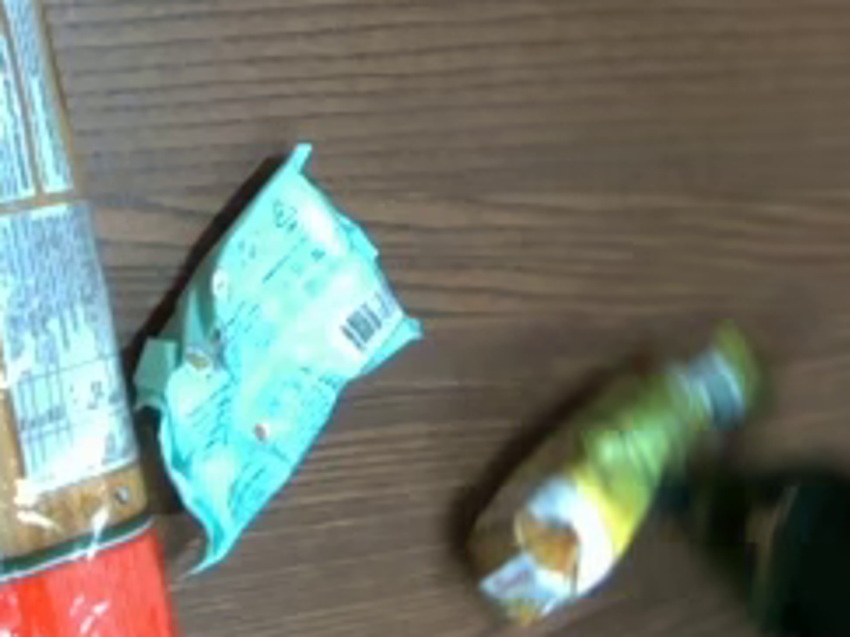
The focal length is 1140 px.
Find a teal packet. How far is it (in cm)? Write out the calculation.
Location: (285, 323)
Endpoints: (181, 294), (324, 418)
Span in the image = √((324 − 181)² + (418 − 294)²) = 189 px
Real span ≈ 6.4 cm
Distance from the camera = focal length × real span / span in the image = 1140 × 6.4 / 189 = 38.6 cm
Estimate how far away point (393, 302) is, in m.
0.400
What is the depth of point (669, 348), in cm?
49.4
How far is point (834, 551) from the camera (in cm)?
36.5
